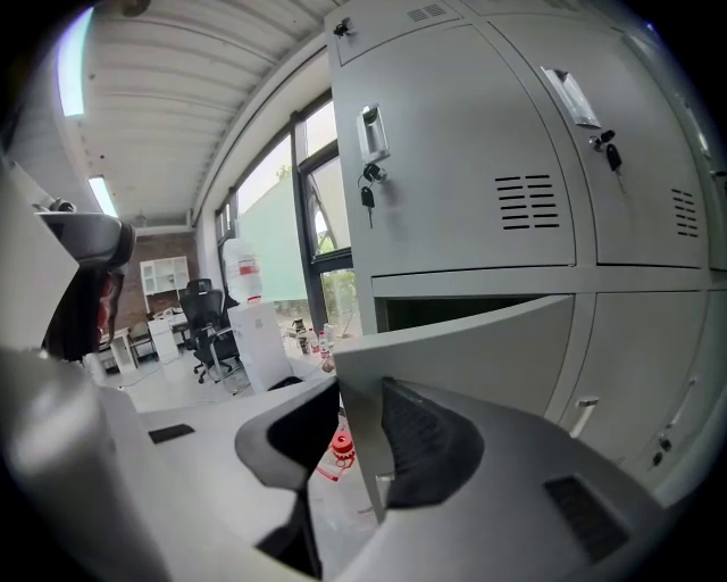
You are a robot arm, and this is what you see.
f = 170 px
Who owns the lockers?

I can't tell from the photo who owns the lockers.

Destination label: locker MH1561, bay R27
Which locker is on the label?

The label says locker MH1561.

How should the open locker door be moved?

Hold its edge gently and swing it along the arc of its hinges without forcing it.

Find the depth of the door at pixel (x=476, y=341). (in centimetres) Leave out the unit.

9.4

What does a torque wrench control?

How tightly a fastener is turned

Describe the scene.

A gripper is at the edge of a partly open door on a bank of grey metal lockers. Behind it is a bright office-like room with large windows, a black office chair, white furniture and a water dispenser. The ceiling is white and ridged, with strip lights.

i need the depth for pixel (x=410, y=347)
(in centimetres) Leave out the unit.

9.5

